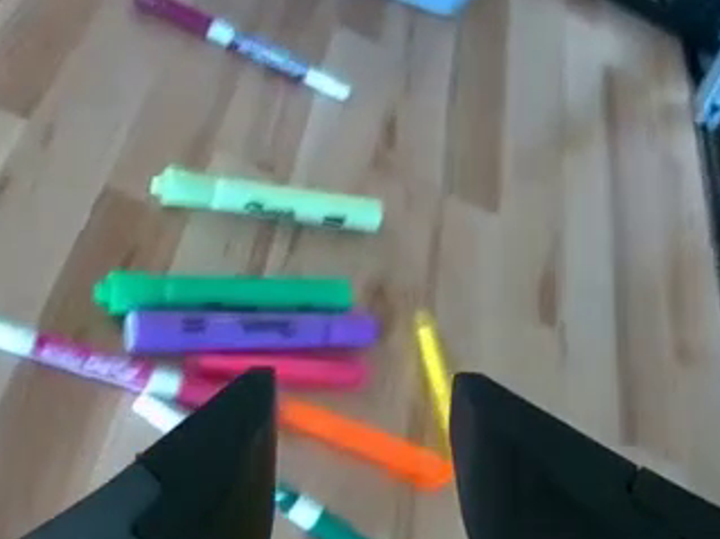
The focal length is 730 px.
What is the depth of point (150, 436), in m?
0.304
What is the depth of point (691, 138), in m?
0.592
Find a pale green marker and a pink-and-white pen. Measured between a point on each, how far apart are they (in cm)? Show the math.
Pale green marker: pixel (183, 188), depth: about 35.5 cm
Pink-and-white pen: pixel (168, 7), depth: about 41.5 cm
Offset in the image plane: about 11.3 cm
Depth offset = 41.5 - 35.5 = 6.0 cm
Distance = sqrt(offset in the image plane^2 + depth offset^2) = sqrt(11.3^2 + 6.0^2) = 12.8 cm
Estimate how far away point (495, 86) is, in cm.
51.6
